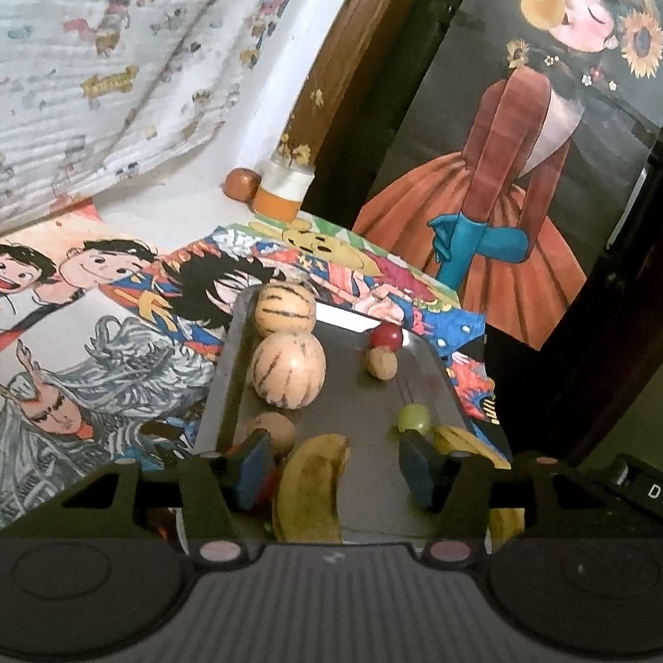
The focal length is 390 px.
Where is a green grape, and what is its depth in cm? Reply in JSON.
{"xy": [414, 418], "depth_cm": 28.2}
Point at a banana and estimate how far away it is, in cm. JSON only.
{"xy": [313, 486], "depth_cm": 17.7}
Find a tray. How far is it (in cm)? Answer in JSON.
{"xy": [374, 399], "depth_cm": 31.5}
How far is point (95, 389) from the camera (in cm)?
19.8
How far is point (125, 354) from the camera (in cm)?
23.2
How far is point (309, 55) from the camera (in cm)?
58.2
